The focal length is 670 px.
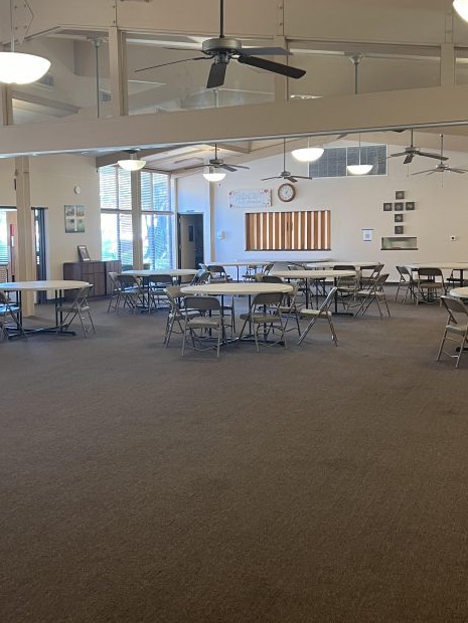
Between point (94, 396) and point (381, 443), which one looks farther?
point (94, 396)

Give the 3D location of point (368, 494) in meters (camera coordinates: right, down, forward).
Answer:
(0.71, 0.97, 3.65)

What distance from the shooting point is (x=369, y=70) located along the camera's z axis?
346 inches

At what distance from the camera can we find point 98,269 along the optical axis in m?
14.5

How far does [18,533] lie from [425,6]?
18.3 feet

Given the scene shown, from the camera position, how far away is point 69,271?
13806mm

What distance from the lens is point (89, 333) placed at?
938 cm

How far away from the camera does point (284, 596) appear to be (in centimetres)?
266

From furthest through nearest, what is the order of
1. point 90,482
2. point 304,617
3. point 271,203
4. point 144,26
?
point 271,203, point 144,26, point 90,482, point 304,617

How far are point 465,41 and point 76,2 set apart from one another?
4075 mm

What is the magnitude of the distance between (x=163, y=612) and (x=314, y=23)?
568 centimetres

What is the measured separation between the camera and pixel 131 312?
11.8 m

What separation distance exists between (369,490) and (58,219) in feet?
36.9

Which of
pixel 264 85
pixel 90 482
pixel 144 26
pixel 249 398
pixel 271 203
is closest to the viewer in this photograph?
pixel 90 482

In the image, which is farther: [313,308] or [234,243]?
[234,243]

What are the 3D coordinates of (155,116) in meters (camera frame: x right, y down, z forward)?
(-0.82, -2.04, 6.79)

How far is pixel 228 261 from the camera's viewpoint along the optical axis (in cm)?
1756

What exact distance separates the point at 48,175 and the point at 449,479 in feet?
36.7

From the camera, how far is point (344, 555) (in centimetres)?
300

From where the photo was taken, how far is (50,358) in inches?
298

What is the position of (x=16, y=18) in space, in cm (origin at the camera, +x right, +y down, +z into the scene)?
(-246, -333, 725)

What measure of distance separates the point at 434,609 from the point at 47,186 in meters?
12.1

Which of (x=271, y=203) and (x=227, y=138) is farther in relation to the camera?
(x=271, y=203)
